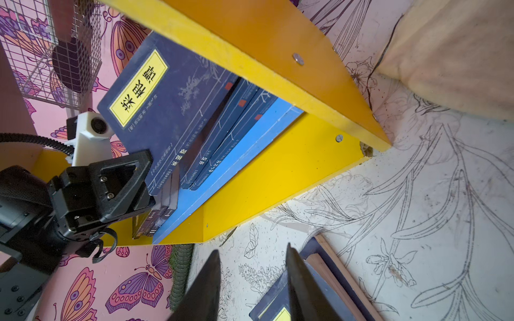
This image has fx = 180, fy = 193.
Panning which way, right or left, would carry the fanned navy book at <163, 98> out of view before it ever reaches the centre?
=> Right
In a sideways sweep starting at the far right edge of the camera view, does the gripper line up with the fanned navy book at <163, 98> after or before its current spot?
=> After
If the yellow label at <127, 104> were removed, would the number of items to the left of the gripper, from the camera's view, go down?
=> Yes
